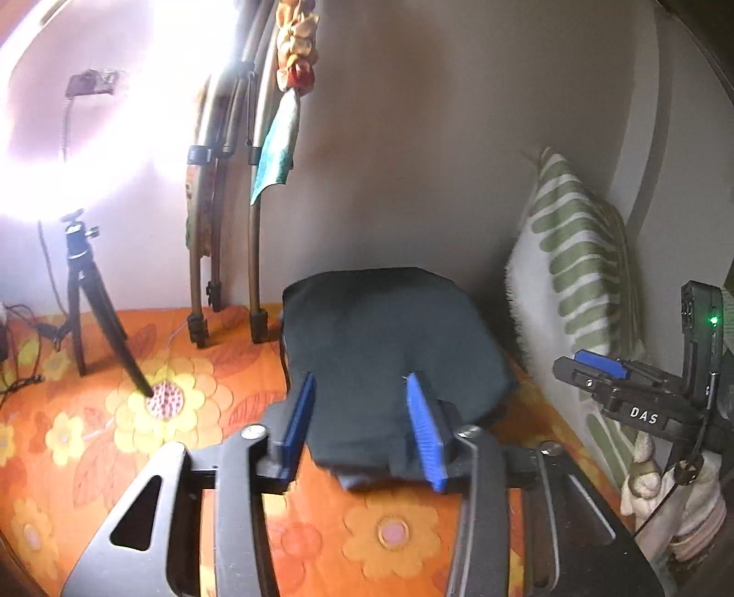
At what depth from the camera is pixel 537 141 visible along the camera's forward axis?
0.430 metres

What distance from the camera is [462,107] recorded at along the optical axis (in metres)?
0.353

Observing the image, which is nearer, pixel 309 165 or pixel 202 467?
pixel 202 467

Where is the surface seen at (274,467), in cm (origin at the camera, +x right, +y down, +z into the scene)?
(-2.6, 4.7, 6.9)

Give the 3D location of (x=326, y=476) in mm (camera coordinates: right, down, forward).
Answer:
(-36, 168, 239)

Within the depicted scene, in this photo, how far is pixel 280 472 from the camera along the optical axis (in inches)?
2.68

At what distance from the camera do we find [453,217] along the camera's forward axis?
0.477 metres

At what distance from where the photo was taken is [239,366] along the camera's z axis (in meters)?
0.326

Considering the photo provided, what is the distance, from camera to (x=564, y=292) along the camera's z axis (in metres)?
0.464

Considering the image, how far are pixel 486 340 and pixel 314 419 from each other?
20.9cm

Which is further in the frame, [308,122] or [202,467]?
[308,122]

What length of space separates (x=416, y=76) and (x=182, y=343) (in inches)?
19.59

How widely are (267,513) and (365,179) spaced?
0.423 metres

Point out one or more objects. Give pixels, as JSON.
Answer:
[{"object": "small black tripod", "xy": [100, 305]}, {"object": "very bright light", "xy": [92, 115]}]

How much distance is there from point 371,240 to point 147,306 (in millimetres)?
377

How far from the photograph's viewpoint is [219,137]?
21.7 centimetres

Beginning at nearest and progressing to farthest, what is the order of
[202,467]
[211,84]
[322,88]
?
1. [202,467]
2. [211,84]
3. [322,88]

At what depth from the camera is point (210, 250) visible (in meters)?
0.322
